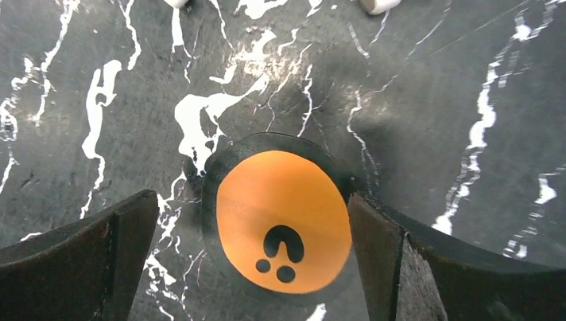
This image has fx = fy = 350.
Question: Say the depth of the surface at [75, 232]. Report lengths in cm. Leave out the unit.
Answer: 9.3

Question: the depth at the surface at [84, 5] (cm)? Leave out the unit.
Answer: 16.1

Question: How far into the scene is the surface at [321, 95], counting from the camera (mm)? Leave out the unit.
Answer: 160

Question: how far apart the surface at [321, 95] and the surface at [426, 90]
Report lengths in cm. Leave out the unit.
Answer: 4.6

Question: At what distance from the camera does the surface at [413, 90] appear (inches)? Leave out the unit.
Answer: 6.1

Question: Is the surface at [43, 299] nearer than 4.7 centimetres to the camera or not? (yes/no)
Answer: No

